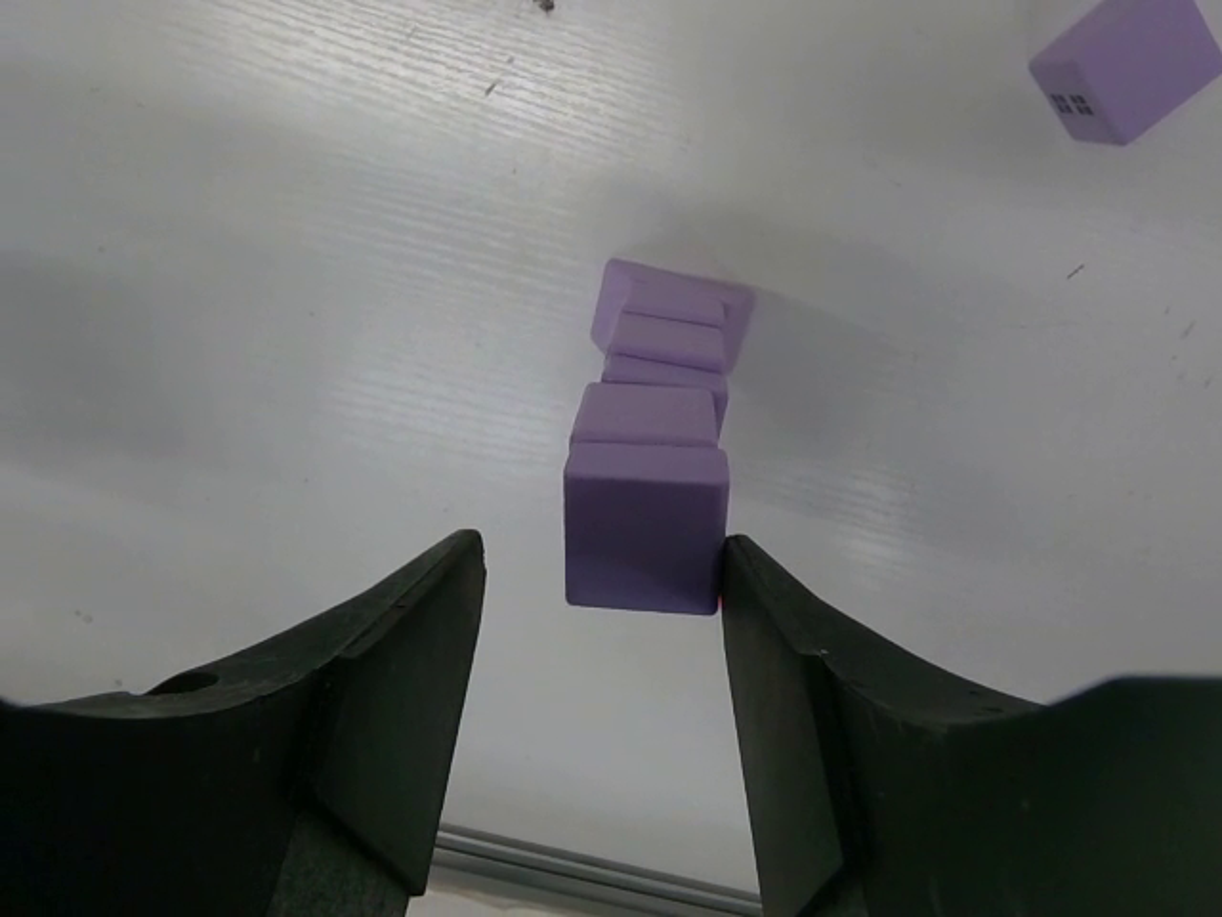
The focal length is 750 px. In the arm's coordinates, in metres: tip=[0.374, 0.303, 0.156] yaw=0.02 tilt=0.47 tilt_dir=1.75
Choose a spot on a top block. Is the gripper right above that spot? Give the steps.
Top block: at (646, 526)
Where the gripper would land: (598, 549)
Offset right in the image ≈ 0.010 m
Offset up in the image ≈ 0.009 m
Image right, in the arm's axes = (cos(yaw), sin(yaw)) = (cos(0.02), sin(0.02)) = (1.000, 0.020)
Image up, in the arm's axes = (-sin(yaw), cos(yaw)) = (-0.020, 1.000)
Move = offset right × image right + offset up × image up = 0.010 × (1.000, 0.020) + 0.009 × (-0.020, 1.000) = (0.010, 0.009) m
Goal = tip + move = (0.374, 0.303) + (0.010, 0.009) = (0.384, 0.312) m
Distance to move = √(0.010² + 0.009²) = 0.013 m
Lined up (within 0.02 m)? 0.013 < 0.02, so yes
